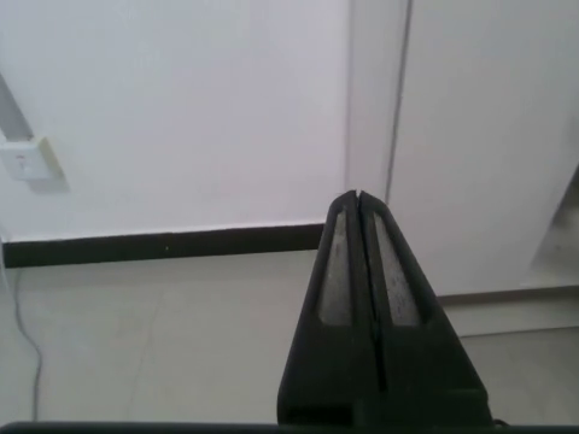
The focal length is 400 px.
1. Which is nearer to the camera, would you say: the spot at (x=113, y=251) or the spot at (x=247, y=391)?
The spot at (x=247, y=391)
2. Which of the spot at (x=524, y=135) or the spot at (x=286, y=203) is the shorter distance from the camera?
The spot at (x=524, y=135)
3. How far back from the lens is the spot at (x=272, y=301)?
About 0.691 metres
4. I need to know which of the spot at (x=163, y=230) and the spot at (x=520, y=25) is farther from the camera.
The spot at (x=163, y=230)
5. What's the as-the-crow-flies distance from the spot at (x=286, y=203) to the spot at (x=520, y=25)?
About 0.460 metres
